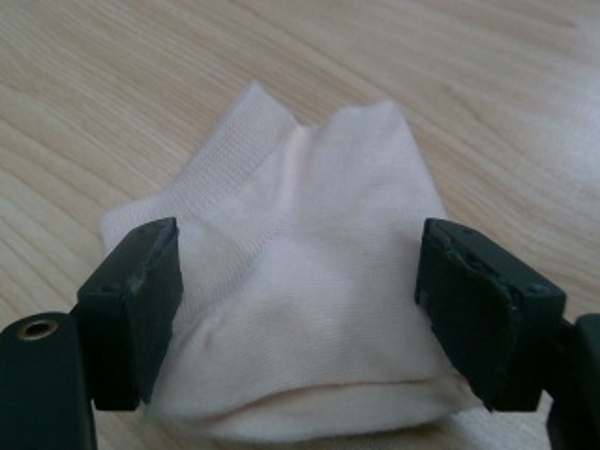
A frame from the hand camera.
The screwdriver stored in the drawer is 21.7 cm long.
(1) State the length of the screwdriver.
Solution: 21.7 cm
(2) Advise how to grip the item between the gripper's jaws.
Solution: Close the jaws gently on the soft fabric so that it is held without being snagged or overstretched.
(3) How far does the camera sit from the point at (267,420)?
Solution: 8.4cm
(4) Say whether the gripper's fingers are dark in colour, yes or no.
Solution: Yes, the gripper's fingers are black.
(5) Please tell me the depth of the point at (539,263) as seen from the camera.
Solution: 12.0cm
(6) Tell me if the point at (375,289) is beyond 4cm from the camera. True or false?
Solution: true
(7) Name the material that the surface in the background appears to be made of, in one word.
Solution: Wood
(8) Find the depth of the pale pink sock seen at (297,282).
Solution: 9.5cm
